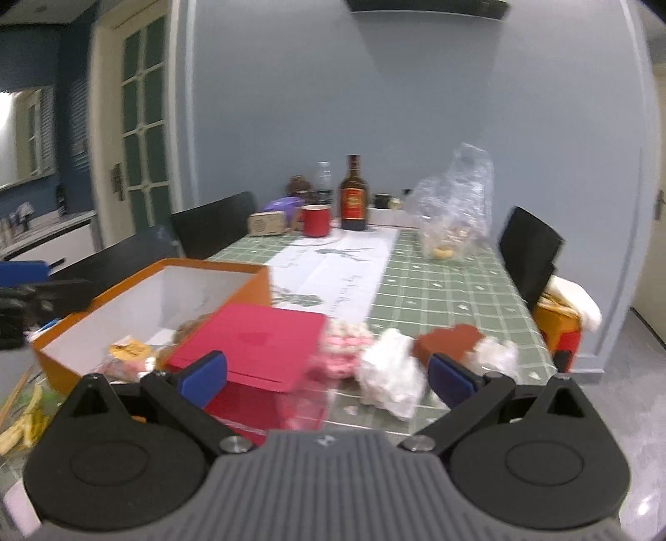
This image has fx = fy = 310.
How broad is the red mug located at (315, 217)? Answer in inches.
About 3.3 in
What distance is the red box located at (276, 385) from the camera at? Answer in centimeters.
About 21.8 cm
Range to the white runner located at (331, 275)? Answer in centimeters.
About 69.8 cm
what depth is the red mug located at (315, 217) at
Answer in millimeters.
About 940 mm
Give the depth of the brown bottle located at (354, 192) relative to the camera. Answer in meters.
About 0.989 m
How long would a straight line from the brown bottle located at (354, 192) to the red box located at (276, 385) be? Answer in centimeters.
About 86.1 cm
